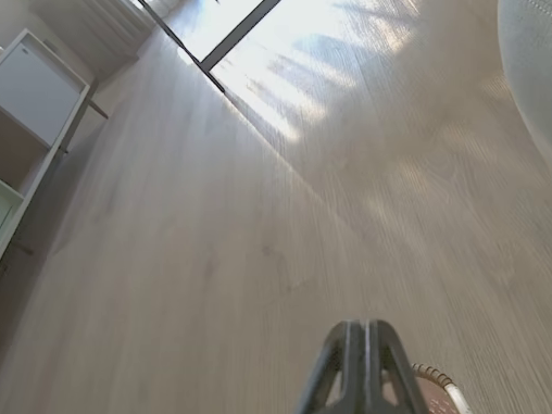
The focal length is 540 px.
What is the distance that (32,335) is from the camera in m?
1.675

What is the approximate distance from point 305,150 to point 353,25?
50.3 cm

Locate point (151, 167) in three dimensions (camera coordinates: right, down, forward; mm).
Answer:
(-415, -129, 1922)

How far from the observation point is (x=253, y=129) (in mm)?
1527

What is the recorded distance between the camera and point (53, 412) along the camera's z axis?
1.263 metres

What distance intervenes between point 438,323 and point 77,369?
3.185 ft

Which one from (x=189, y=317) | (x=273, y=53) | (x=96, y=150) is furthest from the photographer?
(x=96, y=150)

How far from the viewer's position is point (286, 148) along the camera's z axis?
131.3 centimetres

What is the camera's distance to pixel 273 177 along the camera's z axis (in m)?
1.254

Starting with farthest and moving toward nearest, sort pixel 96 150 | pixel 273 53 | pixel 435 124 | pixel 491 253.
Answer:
pixel 96 150 → pixel 273 53 → pixel 435 124 → pixel 491 253

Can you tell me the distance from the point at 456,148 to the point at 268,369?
0.472 meters

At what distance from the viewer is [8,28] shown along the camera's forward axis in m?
3.471

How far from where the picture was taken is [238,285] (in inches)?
41.82

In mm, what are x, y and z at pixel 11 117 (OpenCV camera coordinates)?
(-1027, -344, 2304)

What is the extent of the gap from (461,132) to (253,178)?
574 mm

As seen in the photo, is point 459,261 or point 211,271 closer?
point 459,261

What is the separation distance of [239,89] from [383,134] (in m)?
0.880

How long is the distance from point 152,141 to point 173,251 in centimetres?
87.1

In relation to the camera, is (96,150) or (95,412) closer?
(95,412)

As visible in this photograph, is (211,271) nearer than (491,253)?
No

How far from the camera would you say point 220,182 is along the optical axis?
1454 mm

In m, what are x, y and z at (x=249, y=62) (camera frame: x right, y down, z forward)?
(-0.086, -0.504, 1.950)

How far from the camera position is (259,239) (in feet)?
3.682
